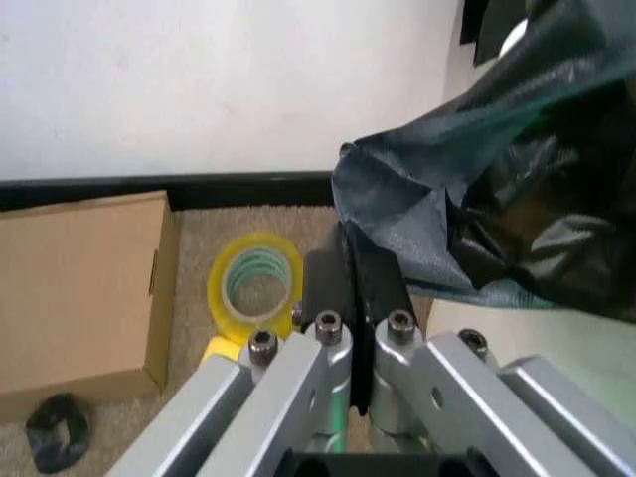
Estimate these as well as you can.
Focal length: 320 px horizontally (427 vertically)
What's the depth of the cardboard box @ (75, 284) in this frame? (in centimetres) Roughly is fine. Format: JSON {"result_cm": 37}
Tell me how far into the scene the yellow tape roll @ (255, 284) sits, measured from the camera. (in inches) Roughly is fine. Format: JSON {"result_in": 17}
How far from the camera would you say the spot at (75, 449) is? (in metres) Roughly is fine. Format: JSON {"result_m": 0.33}
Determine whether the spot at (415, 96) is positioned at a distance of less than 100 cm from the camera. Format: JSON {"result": true}
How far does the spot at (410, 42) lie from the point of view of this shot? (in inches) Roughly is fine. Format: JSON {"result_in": 15}
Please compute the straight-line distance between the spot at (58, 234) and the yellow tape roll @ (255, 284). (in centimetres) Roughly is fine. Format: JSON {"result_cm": 25}
